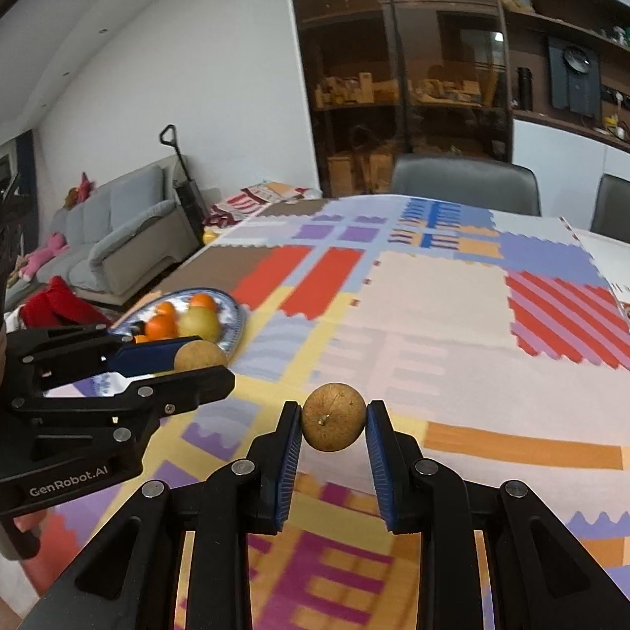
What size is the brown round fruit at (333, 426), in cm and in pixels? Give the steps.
Actual span ≈ 2.7 cm
Opposite edges: (333, 382), (333, 451)
Span in pixels = 451 - 382 = 69 px
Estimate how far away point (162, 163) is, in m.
1.759
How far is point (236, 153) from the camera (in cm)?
162.3
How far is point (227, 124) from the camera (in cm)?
149.4
